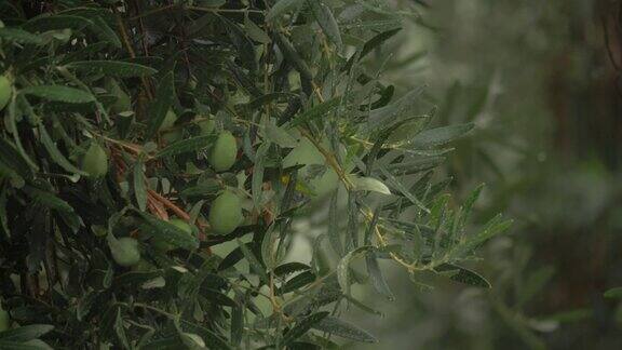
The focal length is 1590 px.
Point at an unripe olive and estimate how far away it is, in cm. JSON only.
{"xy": [226, 213], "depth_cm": 88.7}
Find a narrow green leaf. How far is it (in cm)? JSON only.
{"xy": [112, 68], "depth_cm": 84.8}
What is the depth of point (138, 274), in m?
0.89
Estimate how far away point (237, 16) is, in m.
0.95
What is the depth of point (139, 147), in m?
0.88
